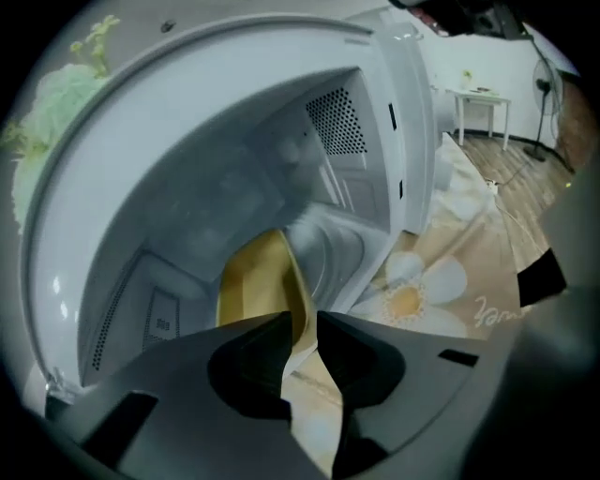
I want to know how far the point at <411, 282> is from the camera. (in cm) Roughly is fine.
16 cm

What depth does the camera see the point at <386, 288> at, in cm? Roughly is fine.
18 cm

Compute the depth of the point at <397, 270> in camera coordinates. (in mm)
182 mm

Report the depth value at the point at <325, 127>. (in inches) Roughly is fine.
5 in

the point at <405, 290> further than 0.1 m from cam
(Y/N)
Y

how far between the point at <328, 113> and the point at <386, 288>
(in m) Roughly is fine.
0.22 m

